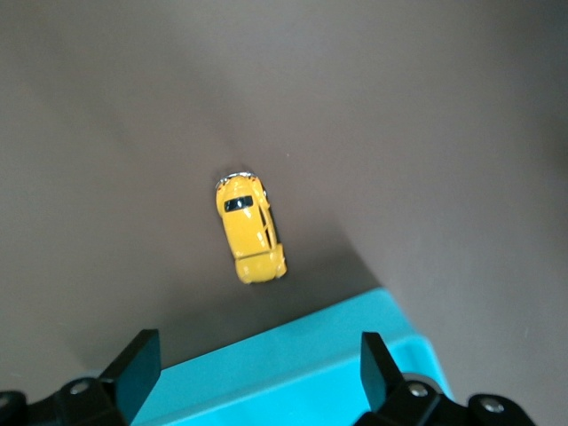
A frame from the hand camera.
Grasp planning: width of the yellow beetle car seen at (251, 229)? Give it in centimetres. Roughly is fine. Say it as you would aloud.
five centimetres

Find the distance between the yellow beetle car seen at (251, 229) and the camera. Give it in centimetres. Roughly is fine. Say it as you would aloud.
thirty-one centimetres

What's the end-to-end length of the yellow beetle car seen at (251, 229)? Give it in centimetres. Roughly is fine. Say it as you would aloud.
eleven centimetres

